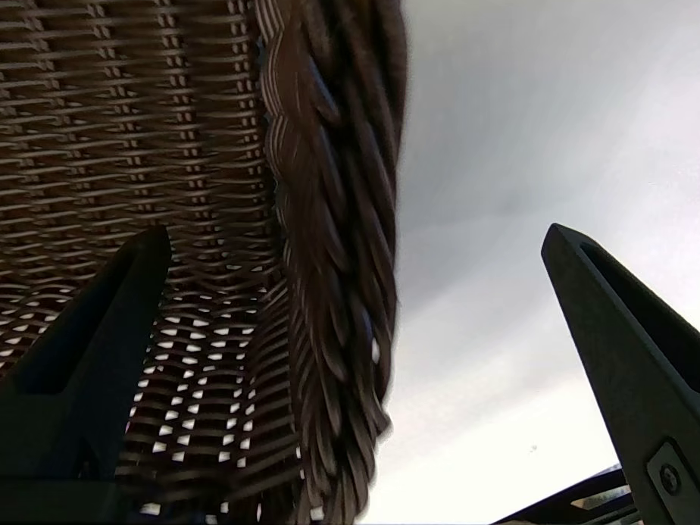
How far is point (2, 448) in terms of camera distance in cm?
6.3

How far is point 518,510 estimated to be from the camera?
11.63 inches

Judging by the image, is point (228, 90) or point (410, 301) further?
point (410, 301)

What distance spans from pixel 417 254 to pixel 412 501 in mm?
162

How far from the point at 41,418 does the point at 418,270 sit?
179mm

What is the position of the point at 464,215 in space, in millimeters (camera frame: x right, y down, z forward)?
(49, -20, 218)

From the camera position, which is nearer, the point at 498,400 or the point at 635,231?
the point at 635,231

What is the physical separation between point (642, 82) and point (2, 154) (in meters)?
0.237

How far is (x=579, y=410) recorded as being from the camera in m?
0.262

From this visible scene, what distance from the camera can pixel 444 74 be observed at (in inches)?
7.58

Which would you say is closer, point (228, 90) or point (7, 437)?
point (7, 437)

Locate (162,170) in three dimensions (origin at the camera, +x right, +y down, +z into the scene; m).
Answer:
(-0.067, -0.033, 0.168)

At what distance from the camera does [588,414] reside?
26.3cm

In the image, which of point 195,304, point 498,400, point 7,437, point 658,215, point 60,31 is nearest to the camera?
point 7,437

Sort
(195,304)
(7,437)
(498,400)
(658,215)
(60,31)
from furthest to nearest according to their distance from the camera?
(498,400)
(658,215)
(195,304)
(60,31)
(7,437)

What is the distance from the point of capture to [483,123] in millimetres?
201

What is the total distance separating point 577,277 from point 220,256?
122mm

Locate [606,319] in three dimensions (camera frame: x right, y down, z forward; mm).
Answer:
(51, 11, 101)

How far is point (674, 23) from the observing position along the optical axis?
18.5 centimetres

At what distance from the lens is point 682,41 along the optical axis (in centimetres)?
18.7

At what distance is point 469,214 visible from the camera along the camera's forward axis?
0.217m

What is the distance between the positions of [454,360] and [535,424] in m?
0.061

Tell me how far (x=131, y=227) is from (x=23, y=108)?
53mm
